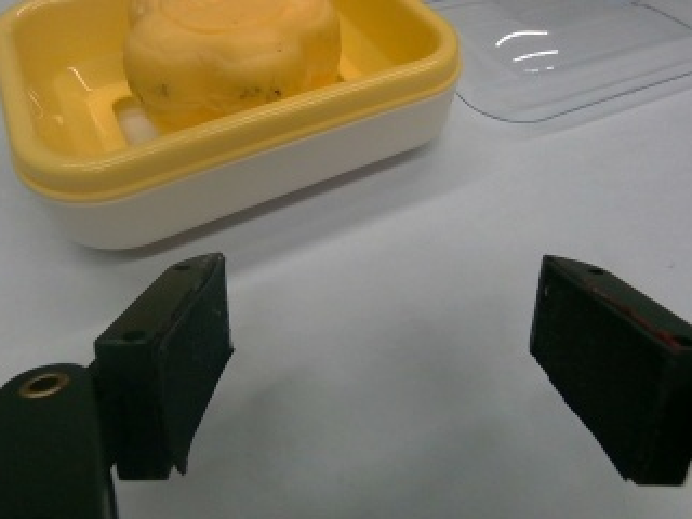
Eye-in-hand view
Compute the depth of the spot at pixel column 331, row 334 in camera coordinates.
12.4 cm.
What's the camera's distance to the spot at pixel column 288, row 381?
11.6 cm.
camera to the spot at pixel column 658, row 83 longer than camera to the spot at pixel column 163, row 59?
Yep.
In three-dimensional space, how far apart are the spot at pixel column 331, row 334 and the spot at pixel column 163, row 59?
8.4 cm.
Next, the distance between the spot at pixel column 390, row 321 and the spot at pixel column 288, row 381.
3.1 cm.
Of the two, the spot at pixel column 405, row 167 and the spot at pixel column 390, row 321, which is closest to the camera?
The spot at pixel column 390, row 321.
